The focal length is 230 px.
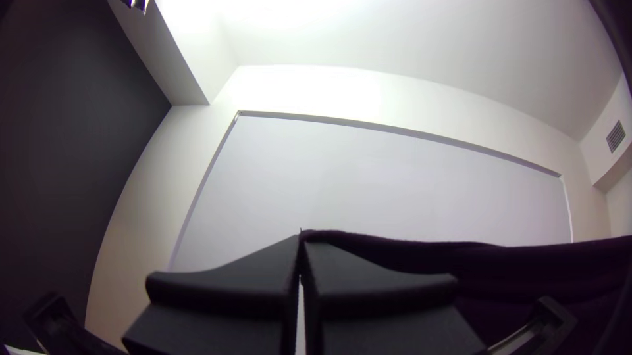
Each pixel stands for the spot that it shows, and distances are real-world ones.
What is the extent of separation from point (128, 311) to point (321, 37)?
67.23 inches

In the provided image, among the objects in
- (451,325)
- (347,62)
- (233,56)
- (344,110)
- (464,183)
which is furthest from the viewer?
(233,56)

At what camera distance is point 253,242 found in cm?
78.2

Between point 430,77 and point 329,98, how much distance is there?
2.000 feet

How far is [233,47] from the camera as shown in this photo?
126.3 cm

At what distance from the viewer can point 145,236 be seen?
87.0 centimetres

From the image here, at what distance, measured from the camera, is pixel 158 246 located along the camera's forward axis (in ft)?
2.737

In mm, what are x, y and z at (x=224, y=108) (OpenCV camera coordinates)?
(-428, -419, 1195)

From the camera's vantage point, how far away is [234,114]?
44.63 inches

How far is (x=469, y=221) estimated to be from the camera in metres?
0.659

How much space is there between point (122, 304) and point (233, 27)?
165.6cm

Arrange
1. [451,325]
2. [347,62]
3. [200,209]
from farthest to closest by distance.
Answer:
1. [347,62]
2. [200,209]
3. [451,325]

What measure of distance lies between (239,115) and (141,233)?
0.789m

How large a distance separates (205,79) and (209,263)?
3.300 ft

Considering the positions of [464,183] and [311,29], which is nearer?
[464,183]

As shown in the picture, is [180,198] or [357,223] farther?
[180,198]

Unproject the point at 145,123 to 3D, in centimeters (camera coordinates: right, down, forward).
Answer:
(-95.0, -35.5, 112.5)

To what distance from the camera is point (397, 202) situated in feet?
2.481

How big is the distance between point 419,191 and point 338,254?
0.809 m

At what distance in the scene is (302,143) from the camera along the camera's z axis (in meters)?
0.959

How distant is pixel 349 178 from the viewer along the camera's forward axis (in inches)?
33.04

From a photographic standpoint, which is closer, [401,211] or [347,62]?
[401,211]

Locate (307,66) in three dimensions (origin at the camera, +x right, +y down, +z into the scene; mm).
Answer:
(46, -700, 1256)
